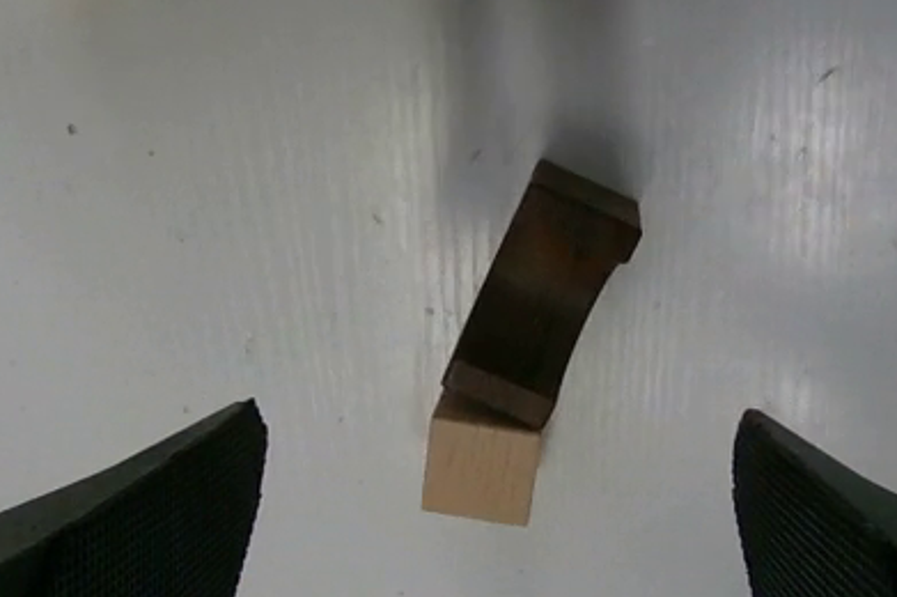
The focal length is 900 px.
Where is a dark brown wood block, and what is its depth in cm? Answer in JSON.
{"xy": [574, 230], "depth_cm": 22.6}
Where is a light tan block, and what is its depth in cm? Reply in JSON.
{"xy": [482, 460], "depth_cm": 24.1}
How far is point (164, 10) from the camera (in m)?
0.234
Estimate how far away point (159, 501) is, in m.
0.109
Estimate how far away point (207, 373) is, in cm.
27.2
